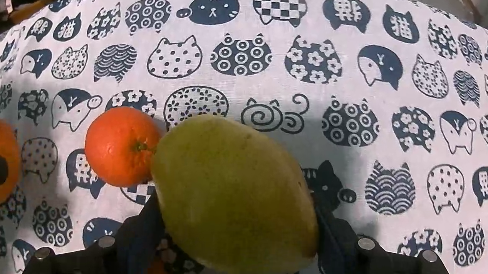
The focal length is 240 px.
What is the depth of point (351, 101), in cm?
14.4
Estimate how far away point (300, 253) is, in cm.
8.2
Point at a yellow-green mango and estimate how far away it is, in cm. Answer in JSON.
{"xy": [235, 194], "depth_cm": 7.8}
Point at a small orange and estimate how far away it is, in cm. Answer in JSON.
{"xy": [119, 146], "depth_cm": 10.6}
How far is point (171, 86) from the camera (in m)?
0.156
